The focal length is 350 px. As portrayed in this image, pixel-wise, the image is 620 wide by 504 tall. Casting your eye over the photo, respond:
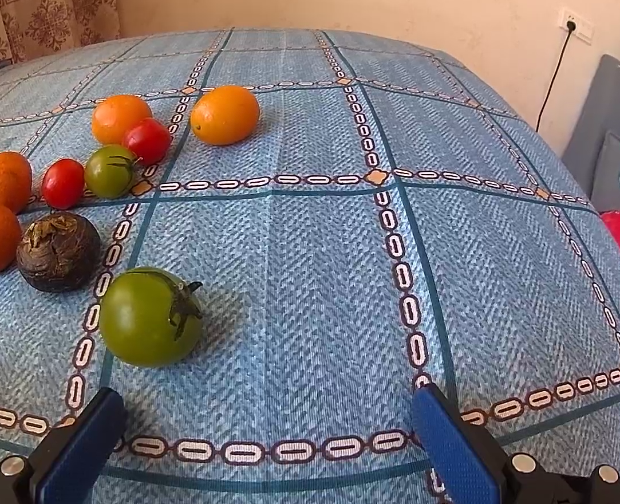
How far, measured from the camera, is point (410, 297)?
13.7cm

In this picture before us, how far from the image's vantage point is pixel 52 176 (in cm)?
14.6

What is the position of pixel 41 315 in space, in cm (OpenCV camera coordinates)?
(-11.3, 2.4, 11.6)

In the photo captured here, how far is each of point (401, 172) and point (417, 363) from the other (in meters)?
0.110

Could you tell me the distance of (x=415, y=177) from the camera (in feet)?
0.619

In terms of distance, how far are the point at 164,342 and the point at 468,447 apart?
3.54 inches

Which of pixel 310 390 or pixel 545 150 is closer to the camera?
pixel 310 390

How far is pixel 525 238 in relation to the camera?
0.540ft

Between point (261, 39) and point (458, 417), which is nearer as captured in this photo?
point (458, 417)

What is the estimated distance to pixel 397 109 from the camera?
0.252 m

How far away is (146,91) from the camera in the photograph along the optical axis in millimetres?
259

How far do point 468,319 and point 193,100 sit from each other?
241 millimetres

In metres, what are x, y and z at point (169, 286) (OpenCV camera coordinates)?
(-0.042, 0.010, 0.099)

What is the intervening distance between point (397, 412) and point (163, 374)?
82mm

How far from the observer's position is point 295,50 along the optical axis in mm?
346

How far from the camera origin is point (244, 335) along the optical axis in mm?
123

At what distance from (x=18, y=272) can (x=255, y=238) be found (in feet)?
0.394

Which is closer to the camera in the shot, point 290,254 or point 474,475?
point 474,475

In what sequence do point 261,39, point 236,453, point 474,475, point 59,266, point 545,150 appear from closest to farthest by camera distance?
point 474,475
point 236,453
point 59,266
point 545,150
point 261,39

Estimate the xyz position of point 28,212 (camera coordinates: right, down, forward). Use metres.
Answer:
(-0.160, -0.028, 0.156)

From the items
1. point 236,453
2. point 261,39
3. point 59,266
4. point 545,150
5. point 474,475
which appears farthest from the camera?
point 261,39

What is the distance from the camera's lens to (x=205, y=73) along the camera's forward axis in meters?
0.283

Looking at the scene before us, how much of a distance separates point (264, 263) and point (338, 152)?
0.094 metres
